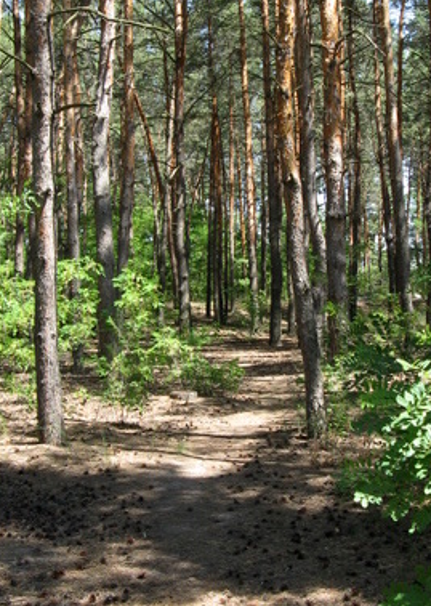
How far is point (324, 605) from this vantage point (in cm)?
599

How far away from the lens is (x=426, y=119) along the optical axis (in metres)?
30.7

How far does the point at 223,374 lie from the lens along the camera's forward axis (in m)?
13.8

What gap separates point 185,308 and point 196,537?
1146cm

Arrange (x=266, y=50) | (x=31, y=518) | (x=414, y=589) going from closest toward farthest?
(x=414, y=589) < (x=31, y=518) < (x=266, y=50)

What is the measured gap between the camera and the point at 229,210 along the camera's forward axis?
31239 mm

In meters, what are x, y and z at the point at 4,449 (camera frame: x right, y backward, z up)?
(-2.52, -9.66, -1.74)

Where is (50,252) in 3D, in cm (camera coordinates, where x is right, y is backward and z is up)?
(-197, -947, 60)

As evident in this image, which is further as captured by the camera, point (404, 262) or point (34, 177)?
point (404, 262)

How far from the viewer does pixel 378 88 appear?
84.0 ft

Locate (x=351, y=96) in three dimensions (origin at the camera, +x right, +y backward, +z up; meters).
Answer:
(4.70, -27.09, 7.10)

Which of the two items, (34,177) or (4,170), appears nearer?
(34,177)

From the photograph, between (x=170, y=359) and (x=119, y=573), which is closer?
(x=119, y=573)

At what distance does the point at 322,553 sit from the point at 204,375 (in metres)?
7.21

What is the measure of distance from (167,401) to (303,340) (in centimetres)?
464

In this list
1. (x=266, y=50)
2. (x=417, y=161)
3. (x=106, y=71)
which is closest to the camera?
(x=106, y=71)

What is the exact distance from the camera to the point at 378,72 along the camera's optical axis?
26.2 meters

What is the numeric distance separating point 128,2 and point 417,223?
33090 mm

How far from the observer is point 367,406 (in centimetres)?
364

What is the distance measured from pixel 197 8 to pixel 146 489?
17.4 metres

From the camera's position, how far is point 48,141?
9.31 metres

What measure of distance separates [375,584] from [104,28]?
10.8m

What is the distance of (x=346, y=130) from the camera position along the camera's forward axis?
87.0 ft
